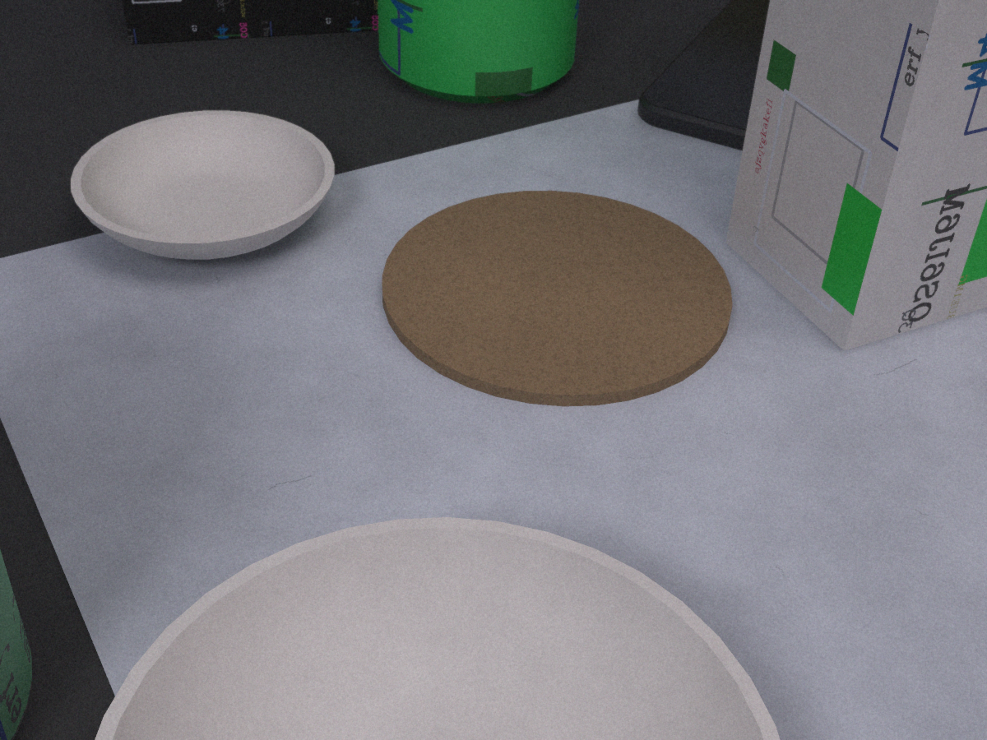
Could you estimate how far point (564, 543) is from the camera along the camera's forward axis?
0.26 metres

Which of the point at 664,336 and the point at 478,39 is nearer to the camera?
the point at 664,336

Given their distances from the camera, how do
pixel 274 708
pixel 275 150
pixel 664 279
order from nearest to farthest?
pixel 274 708, pixel 664 279, pixel 275 150

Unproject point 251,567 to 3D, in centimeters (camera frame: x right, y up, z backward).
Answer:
(-4.8, -3.9, -25.1)

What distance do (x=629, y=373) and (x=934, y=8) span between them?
0.12 meters

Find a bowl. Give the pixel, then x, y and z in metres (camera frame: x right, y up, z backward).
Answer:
(203,182), at (-0.094, 0.061, -0.414)

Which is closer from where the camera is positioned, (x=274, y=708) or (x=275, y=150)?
(x=274, y=708)

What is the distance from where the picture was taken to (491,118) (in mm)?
464

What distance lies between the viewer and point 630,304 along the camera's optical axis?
0.37 metres

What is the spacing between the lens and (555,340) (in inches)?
14.01

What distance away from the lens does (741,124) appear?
0.45 metres

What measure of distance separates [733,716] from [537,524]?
0.09m

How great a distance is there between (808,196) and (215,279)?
174mm

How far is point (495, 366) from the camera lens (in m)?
0.35

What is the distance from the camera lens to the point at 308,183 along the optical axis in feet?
1.33

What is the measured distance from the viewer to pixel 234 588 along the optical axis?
247 mm

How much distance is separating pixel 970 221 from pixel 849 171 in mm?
41

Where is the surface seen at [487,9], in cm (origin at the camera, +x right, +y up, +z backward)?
(-0.2, 12.6, -44.4)
